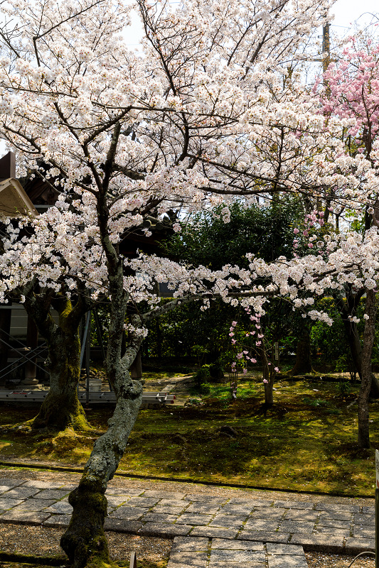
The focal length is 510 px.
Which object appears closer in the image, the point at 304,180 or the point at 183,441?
the point at 304,180

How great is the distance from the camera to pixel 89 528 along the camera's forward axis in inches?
164

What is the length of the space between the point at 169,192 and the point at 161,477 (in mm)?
3773

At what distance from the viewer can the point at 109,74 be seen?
394 cm

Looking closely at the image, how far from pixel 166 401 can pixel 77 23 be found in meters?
7.11

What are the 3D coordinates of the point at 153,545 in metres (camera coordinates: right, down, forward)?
(-0.33, 2.35, 4.61)

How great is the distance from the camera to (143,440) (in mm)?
8281

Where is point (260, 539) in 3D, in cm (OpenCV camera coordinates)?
(64, 232, 464)

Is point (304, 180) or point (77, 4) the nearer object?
point (304, 180)

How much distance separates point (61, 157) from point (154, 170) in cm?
154

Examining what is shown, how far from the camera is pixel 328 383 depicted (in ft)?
44.4

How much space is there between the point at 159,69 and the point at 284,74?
244 inches

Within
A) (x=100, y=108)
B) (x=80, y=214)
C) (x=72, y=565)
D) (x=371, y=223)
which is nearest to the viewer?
(x=72, y=565)

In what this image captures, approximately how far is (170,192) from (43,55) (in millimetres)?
4240

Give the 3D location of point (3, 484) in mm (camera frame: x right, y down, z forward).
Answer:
(-2203, 2375, 6074)

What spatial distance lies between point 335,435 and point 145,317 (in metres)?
4.51

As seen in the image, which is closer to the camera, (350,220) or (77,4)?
(77,4)

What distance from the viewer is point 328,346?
1238 cm

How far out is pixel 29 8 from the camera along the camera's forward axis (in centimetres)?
800

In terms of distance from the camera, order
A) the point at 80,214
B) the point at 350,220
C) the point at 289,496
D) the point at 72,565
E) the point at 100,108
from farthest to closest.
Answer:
1. the point at 350,220
2. the point at 80,214
3. the point at 289,496
4. the point at 100,108
5. the point at 72,565

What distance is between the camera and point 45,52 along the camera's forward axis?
7895 mm

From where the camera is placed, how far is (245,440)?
26.9 feet

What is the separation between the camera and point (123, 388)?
5059 millimetres
